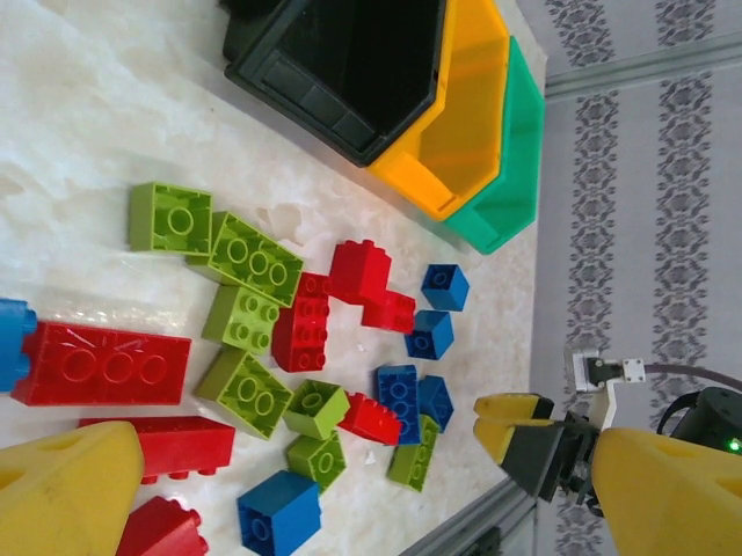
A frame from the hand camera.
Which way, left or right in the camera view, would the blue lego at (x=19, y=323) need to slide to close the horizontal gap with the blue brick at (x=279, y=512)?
right
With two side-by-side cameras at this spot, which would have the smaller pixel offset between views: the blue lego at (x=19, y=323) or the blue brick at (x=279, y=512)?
the blue brick
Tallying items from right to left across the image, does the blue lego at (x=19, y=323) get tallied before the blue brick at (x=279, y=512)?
no
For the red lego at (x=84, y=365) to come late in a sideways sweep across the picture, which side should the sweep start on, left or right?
right
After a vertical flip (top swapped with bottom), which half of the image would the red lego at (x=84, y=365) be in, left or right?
left
